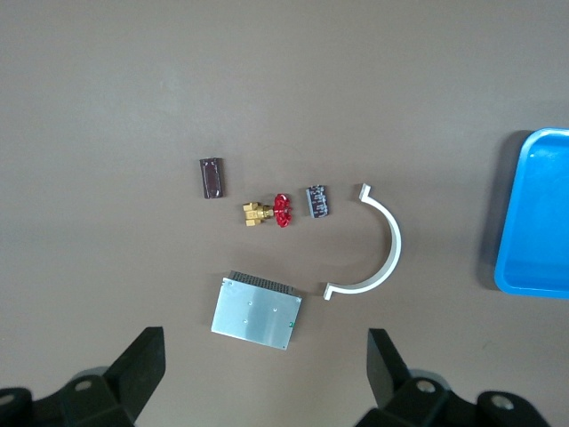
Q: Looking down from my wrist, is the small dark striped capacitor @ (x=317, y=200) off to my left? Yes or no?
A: No.
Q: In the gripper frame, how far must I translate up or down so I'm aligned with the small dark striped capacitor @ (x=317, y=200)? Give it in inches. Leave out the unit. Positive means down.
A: -2.2
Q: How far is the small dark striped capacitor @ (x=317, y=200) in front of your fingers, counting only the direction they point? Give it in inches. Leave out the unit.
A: 14.7
